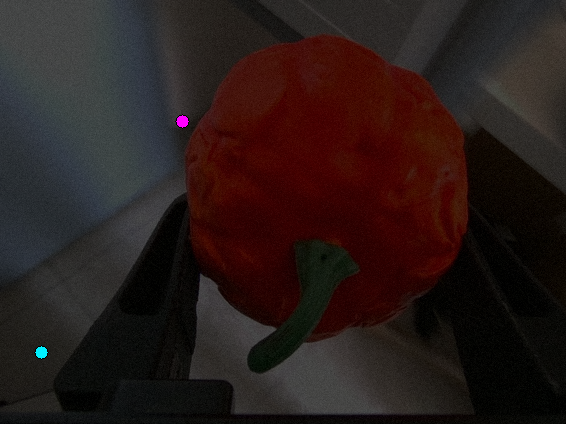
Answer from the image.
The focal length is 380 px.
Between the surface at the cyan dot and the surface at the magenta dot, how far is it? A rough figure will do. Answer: It comes to 711 millimetres.
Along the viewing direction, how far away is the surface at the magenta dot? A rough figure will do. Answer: The depth is 1051 millimetres.
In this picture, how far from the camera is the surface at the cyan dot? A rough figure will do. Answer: That's 1014 millimetres.
